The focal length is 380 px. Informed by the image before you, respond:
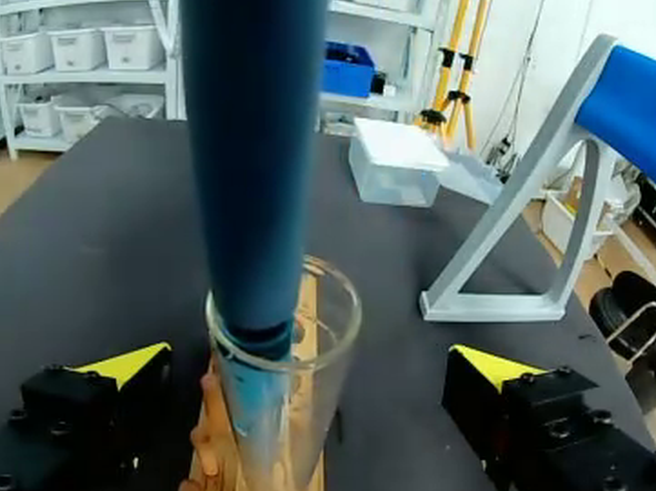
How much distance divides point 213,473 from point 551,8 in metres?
2.768

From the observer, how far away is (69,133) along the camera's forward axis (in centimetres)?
169.4

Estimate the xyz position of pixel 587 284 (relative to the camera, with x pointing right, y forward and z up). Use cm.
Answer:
(139.0, 170.5, -23.5)

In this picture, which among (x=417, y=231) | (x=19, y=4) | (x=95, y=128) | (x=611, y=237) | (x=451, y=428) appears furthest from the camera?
(x=611, y=237)

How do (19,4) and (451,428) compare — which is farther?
(19,4)

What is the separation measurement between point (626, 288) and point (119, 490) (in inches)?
45.43

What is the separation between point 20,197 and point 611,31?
10.522 ft

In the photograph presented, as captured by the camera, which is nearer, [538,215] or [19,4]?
[19,4]

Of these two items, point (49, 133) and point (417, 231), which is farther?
point (49, 133)

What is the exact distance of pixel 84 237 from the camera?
340mm

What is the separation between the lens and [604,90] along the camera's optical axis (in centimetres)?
19.3

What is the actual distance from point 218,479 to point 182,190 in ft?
1.133

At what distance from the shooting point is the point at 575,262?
308mm

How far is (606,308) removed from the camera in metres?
0.964

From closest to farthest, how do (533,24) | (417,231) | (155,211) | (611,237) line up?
(155,211), (417,231), (533,24), (611,237)

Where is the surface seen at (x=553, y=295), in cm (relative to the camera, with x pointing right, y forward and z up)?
(23.3, 34.5, -5.5)

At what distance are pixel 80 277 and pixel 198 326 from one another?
128mm

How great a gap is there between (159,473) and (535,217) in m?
2.485

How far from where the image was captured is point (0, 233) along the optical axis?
309mm

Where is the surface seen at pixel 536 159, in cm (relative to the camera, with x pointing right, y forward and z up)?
(15.2, 24.3, 5.9)

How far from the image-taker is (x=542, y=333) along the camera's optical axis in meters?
0.336

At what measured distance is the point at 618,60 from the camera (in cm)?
18.0

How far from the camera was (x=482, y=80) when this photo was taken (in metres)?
2.128
